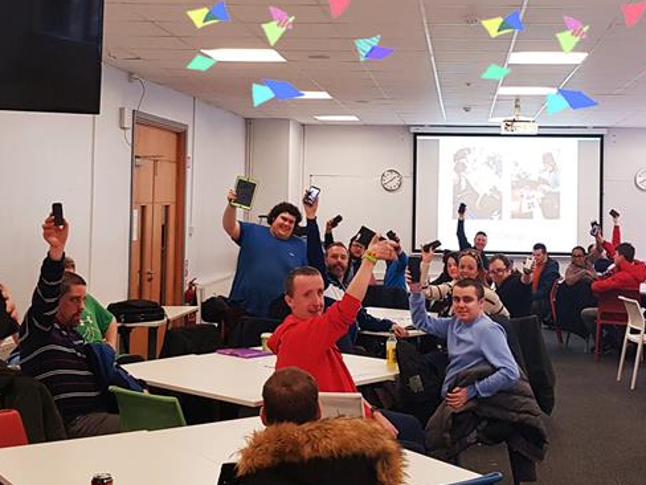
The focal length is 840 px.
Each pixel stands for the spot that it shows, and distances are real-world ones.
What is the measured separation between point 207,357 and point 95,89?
7.15 feet

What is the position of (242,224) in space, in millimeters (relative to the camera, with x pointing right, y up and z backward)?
(-579, 139, -6364)

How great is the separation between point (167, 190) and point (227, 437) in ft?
23.6

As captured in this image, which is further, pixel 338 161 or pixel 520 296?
pixel 338 161

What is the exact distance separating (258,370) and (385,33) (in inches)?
118

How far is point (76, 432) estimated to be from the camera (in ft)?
13.9

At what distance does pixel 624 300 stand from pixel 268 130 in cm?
713

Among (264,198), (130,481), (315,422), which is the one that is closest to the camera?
(315,422)

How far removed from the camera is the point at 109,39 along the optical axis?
22.9 feet

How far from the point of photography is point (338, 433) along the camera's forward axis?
234cm

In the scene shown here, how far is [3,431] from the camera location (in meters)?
3.61

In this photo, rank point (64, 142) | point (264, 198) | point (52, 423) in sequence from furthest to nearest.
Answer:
point (264, 198) > point (64, 142) > point (52, 423)

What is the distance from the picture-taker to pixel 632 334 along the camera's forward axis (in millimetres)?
7911

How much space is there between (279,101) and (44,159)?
4590 mm

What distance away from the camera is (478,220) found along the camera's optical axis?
13.6m

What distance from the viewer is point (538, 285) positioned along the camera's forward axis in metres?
10.6

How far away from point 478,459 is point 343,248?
220 cm

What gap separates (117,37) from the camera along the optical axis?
697cm

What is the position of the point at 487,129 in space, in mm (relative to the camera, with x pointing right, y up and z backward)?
(2745, 1885, -13674)

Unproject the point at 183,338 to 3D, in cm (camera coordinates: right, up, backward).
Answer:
(-89, -62, -566)

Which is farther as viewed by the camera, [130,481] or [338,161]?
[338,161]

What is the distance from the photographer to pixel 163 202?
33.7 ft

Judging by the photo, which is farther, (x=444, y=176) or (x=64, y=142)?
(x=444, y=176)
